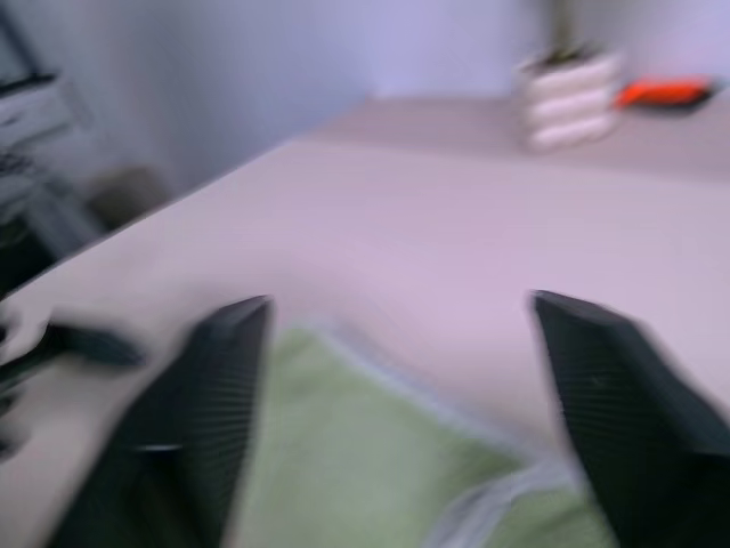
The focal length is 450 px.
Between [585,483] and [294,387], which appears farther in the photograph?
[294,387]

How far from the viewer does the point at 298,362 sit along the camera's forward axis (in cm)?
27.3

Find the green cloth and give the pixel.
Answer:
(365, 468)

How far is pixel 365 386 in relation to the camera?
24.3cm

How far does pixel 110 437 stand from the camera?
0.203 feet

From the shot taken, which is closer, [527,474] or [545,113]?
[527,474]

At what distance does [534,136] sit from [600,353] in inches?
16.06

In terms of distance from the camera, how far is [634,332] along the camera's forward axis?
2.94 inches

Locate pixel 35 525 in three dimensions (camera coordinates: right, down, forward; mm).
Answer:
(-171, 134, 237)

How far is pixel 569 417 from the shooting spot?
0.09 meters

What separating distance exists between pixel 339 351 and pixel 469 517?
121mm

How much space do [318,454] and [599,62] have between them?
434 mm

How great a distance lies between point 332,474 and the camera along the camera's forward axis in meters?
0.21

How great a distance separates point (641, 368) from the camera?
6.8 centimetres

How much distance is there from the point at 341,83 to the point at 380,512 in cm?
78.4

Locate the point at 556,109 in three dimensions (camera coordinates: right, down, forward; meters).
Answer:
(0.199, -0.165, 0.450)

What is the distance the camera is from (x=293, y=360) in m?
0.28

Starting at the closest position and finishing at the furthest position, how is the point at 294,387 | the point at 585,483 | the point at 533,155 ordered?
the point at 585,483
the point at 294,387
the point at 533,155
